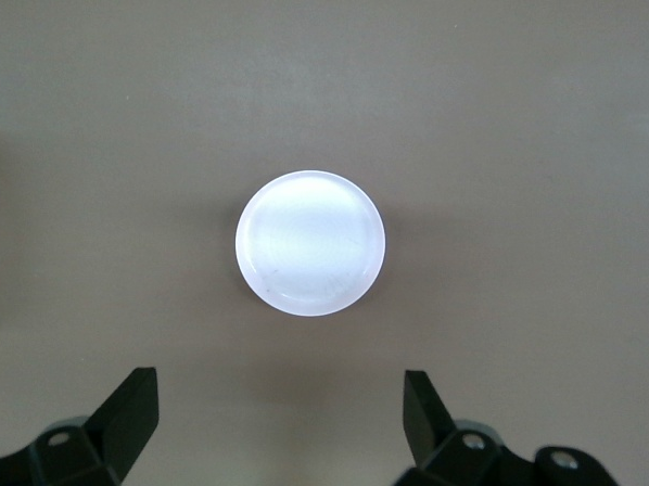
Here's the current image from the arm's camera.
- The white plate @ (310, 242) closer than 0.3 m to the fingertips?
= Nope
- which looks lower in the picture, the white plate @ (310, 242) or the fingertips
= The fingertips
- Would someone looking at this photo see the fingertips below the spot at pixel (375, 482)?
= Nope
